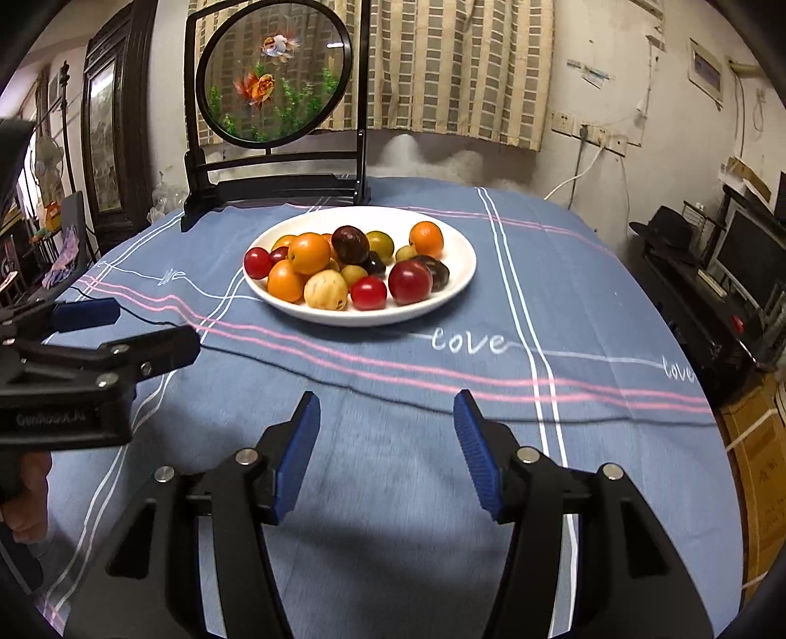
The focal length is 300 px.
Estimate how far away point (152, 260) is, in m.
0.37
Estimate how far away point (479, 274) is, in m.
0.34
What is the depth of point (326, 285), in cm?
25.3
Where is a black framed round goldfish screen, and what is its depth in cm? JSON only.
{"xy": [275, 74], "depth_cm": 35.4}
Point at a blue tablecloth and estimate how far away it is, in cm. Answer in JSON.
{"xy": [565, 305], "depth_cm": 29.0}
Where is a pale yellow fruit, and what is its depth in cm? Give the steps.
Position in the image: (325, 290)
Edges: (304, 287), (348, 291)
Span in the image = √((348 - 304)² + (291 - 287)²) = 44 px
Physical span ≈ 3.8 cm
Distance from the camera = focal length × physical span / span in the image = 300 × 3.8 / 44 = 25.9 cm
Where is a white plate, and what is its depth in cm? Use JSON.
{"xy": [462, 261], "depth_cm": 32.3}
